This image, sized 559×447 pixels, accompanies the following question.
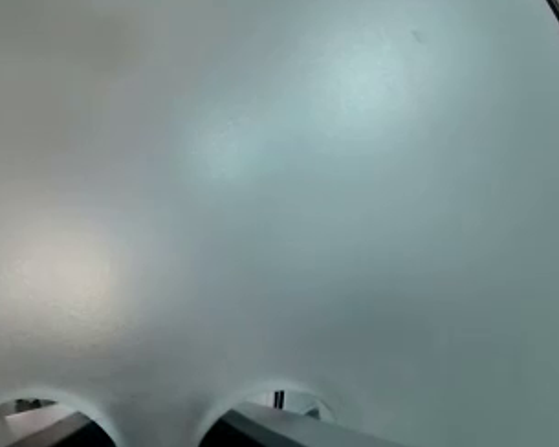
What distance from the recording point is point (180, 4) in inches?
4.23

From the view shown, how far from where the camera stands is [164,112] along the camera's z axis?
98mm

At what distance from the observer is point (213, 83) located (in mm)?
108

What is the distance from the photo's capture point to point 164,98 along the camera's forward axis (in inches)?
3.90

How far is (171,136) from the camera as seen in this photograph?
98 millimetres

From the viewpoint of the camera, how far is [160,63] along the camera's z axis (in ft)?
0.33

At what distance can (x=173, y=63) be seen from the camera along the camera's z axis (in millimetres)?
102

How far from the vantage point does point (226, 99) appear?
10.9cm
